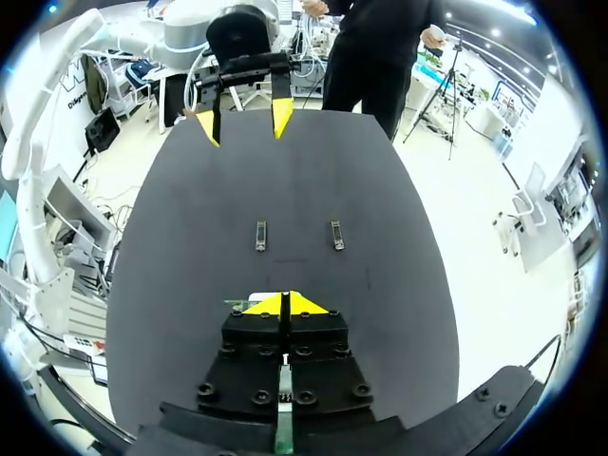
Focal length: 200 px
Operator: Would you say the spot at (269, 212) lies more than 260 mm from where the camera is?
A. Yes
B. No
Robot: A. Yes
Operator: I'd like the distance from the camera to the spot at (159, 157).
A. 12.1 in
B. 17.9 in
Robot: B. 17.9 in
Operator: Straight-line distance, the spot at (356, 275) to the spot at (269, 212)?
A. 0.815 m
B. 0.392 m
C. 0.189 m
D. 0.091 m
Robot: C. 0.189 m
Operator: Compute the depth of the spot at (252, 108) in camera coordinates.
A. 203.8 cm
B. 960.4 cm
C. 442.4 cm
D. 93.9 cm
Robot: A. 203.8 cm
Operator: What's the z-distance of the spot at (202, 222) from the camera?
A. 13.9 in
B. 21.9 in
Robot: A. 13.9 in
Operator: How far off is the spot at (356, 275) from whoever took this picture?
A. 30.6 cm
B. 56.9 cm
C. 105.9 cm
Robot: A. 30.6 cm
